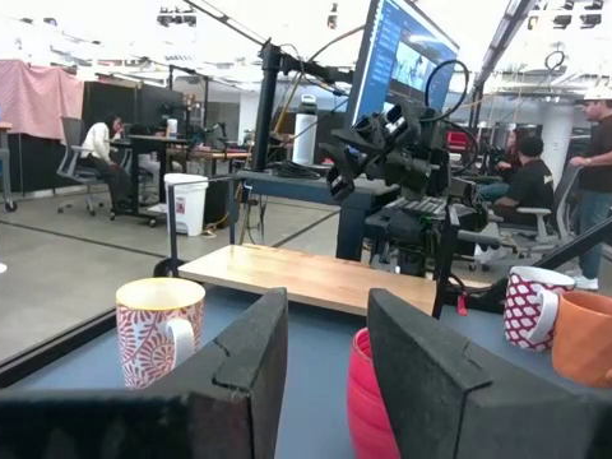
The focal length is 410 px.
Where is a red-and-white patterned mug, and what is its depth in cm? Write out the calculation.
Location: (527, 325)
Edges: (524, 349), (544, 269)
Span in pixels = √((544 - 524)² + (349 - 269)²) = 82 px
Real span ≈ 12.0 cm
Depth = focal length × real span / span in pixels = 410 × 12.0 / 82 = 60.0 cm
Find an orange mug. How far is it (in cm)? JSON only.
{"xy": [598, 324], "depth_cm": 48.8}
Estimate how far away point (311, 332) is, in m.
0.578
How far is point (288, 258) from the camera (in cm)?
77.1
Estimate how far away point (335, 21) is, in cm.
463.2
